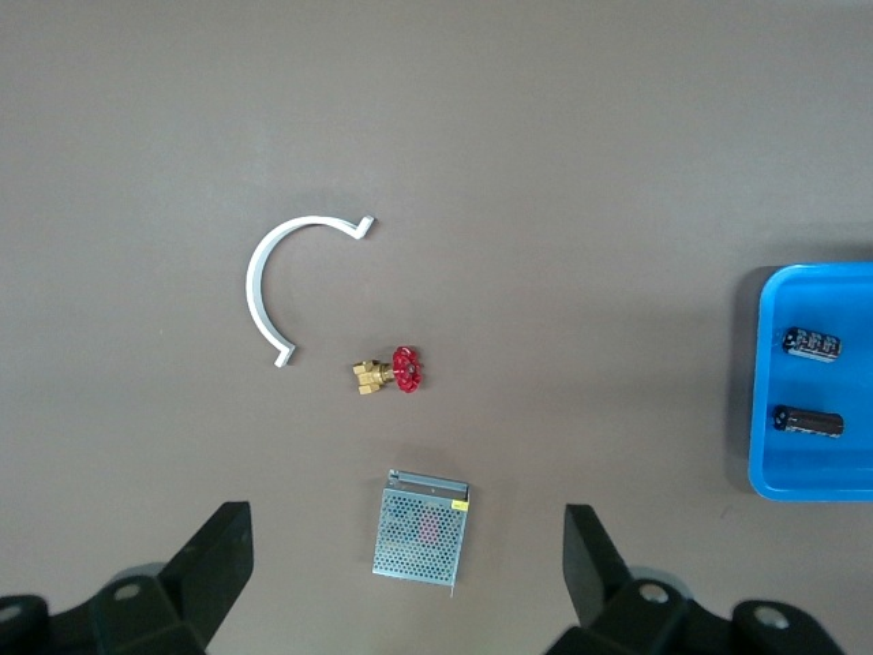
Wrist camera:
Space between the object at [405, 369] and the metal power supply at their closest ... 102 mm
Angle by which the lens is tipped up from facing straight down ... 9°
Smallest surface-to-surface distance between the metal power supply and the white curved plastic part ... 178 mm
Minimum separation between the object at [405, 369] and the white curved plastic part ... 70 mm
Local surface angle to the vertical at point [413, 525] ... 88°
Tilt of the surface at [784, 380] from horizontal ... 0°
